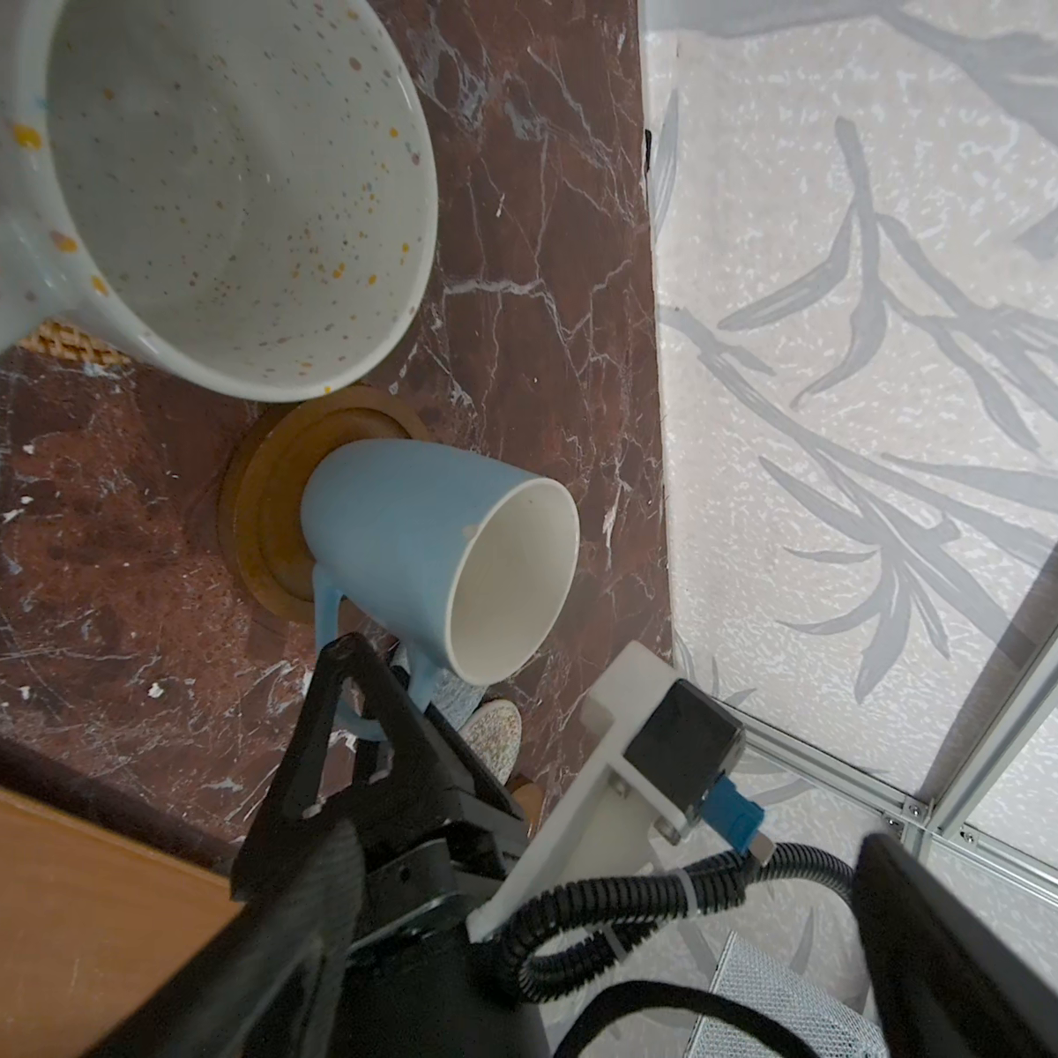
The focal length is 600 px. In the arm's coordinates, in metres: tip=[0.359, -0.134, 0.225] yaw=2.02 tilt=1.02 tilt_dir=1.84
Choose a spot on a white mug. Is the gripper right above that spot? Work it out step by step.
White mug: at (174, 163)
Where the gripper would land: (9, 477)
Gap right in the image ≈ 0.070 m
Gap up in the image ≈ 0.075 m
Image right, in the arm's axes = (cos(yaw), sin(yaw)) = (cos(2.02), sin(2.02)) = (-0.434, 0.901)
Image up, in the arm's axes = (-sin(yaw), cos(yaw)) = (-0.901, -0.434)
Move = gap right × image right + gap up × image up = 0.070 × (-0.434, 0.901) + 0.075 × (-0.901, -0.434) = (-0.098, 0.031) m
New position = tip + move = (0.359, -0.134) + (-0.098, 0.031) = (0.261, -0.103) m
Length of the move = √((-0.098)² + 0.031²) = 0.103 m
Lined up (within 0.02 m)? 0.103 ≥ 0.02, so no
